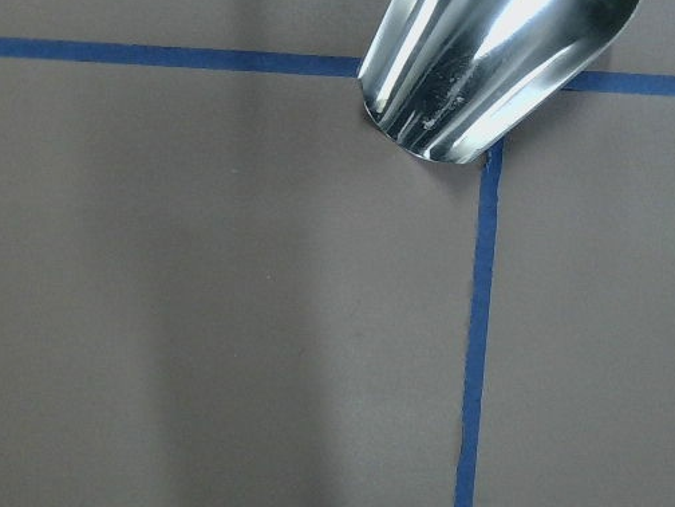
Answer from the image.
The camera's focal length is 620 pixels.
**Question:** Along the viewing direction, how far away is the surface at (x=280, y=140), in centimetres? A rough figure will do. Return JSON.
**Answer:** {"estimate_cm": 32}

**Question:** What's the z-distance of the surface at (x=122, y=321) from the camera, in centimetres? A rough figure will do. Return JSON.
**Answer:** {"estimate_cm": 34}

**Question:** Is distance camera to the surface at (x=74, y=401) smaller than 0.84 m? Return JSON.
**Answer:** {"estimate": true}

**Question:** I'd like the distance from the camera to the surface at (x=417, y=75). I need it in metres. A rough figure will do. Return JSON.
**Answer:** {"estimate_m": 0.29}

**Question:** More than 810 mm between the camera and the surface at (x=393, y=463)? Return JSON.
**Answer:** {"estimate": false}

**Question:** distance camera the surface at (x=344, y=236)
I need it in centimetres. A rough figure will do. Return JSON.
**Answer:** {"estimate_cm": 32}

